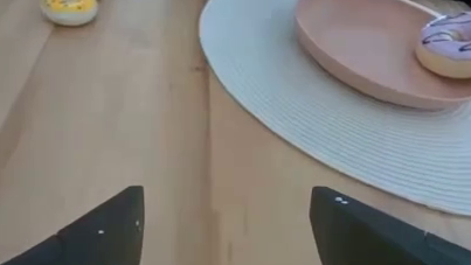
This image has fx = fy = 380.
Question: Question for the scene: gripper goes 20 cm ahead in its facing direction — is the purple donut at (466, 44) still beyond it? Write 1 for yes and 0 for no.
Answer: 1

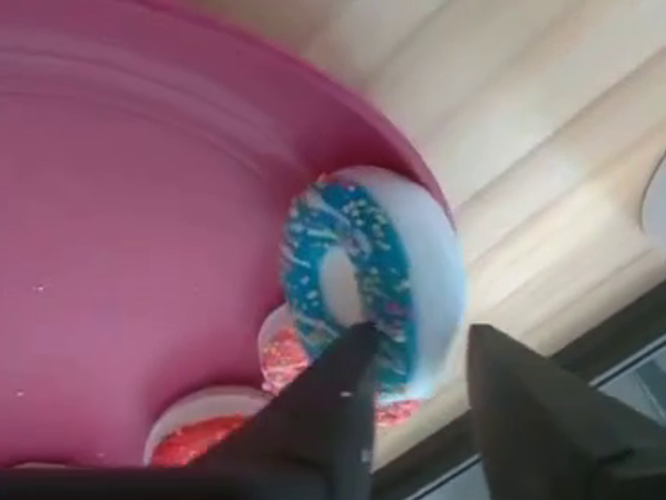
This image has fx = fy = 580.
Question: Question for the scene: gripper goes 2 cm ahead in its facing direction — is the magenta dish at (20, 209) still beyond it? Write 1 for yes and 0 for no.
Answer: 0

